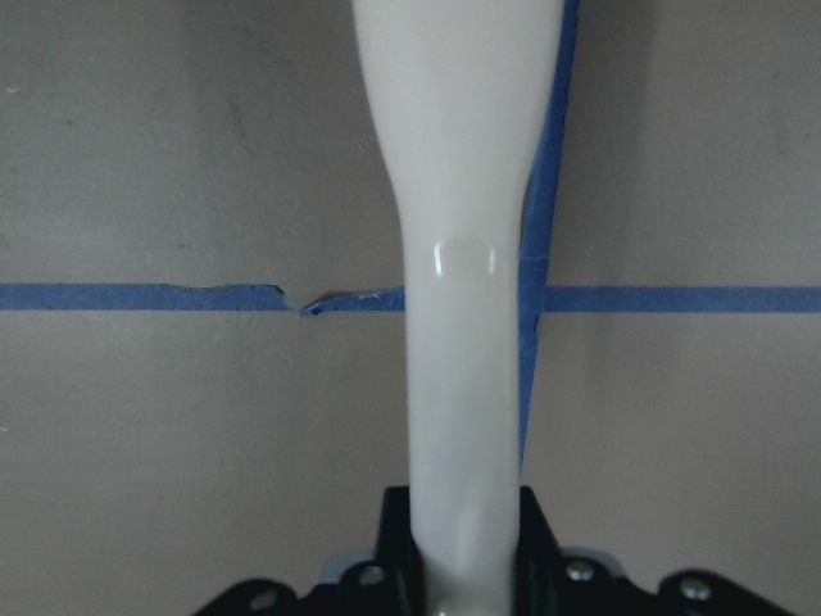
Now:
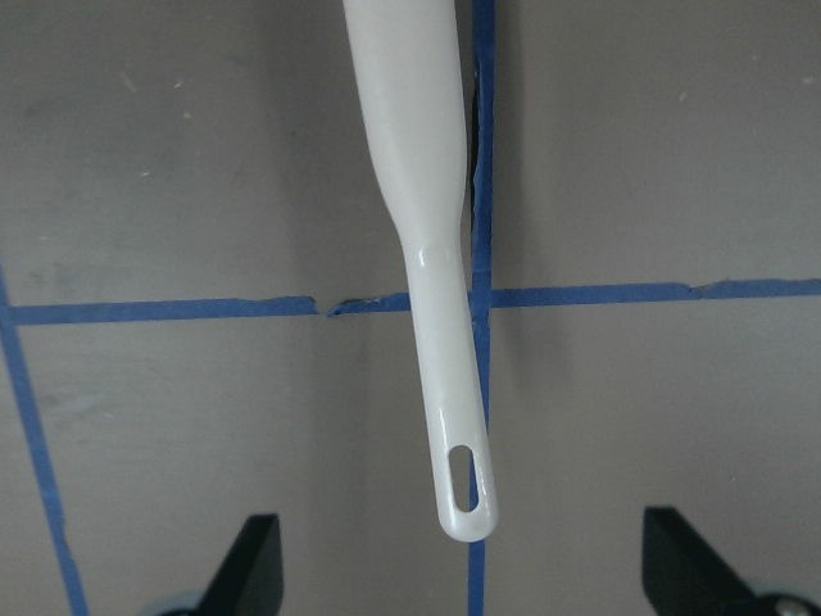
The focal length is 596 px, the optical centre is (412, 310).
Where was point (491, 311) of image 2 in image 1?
[544, 316]
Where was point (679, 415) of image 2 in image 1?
[783, 460]
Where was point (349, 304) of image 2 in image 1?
[334, 299]
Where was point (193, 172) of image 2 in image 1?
[87, 90]
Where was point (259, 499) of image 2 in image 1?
[213, 536]
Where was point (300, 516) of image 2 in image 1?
[267, 556]
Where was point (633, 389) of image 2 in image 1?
[727, 427]
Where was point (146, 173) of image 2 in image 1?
[14, 89]
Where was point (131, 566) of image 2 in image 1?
[54, 600]
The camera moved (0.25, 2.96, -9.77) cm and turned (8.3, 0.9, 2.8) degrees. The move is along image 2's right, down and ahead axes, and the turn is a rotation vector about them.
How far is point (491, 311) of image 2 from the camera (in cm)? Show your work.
In image 1: (544, 316)
Lens distortion: small
Without the rotation = (544, 316) rotated by (-8.3, -0.9, -2.8) degrees = (538, 397)
Disparity in y = 397 − 311 = 86 px
Pixels from centre = 397 − 310 = 87 px
Depth = (focal length × move down − pixels from centre × move ahead) / disparity = (596 × 2.96 − 87 × (-9.77)) / 86 = (1764.16 − (-849.99)) / 86 = 2614.15 / 86 = 30.4 cm
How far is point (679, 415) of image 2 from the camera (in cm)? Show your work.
In image 1: (783, 460)
Lens distortion: small
Without the rotation = (783, 460) rotated by (-8.3, -0.9, -2.8) degrees = (796, 535)
Disparity in y = 535 − 415 = 120 px
Pixels from centre = 535 − 310 = 225 px
Depth = (focal length × move down − pixels from centre × move ahead) / disparity = (596 × 2.96 − 225 × (-9.77)) / 120 = (1764.16 − (-2198.25)) / 120 = 3962.41 / 120 = 33.0 cm
